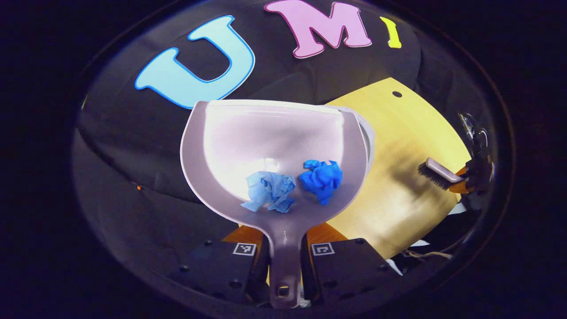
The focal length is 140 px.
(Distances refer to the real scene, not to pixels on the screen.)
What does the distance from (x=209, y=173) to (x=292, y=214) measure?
0.333ft

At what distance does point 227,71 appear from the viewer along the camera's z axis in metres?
0.190

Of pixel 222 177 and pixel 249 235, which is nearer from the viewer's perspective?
pixel 249 235

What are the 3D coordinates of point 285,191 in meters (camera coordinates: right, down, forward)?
(0.002, 0.036, 0.153)

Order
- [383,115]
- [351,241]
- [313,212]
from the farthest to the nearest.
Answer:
[383,115] → [313,212] → [351,241]

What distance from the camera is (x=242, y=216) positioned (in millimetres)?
116

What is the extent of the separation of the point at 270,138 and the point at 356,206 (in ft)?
0.569

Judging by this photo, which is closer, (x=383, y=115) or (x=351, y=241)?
(x=351, y=241)

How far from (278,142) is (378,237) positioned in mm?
224

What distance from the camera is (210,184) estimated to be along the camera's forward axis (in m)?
0.132

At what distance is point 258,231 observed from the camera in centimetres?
10.4

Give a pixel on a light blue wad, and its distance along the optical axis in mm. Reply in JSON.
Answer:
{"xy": [270, 191], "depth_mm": 151}

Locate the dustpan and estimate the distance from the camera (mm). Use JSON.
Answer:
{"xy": [247, 146], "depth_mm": 160}

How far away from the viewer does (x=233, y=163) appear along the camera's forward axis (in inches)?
6.10

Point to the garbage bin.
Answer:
[368,133]

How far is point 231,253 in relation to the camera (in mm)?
63

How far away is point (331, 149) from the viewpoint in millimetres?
171

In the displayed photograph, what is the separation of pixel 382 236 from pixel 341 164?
6.11 inches

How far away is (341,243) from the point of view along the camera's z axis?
0.234ft

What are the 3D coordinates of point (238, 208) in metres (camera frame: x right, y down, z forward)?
(-0.044, 0.052, 0.130)

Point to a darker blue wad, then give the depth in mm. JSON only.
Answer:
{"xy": [322, 179], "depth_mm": 149}
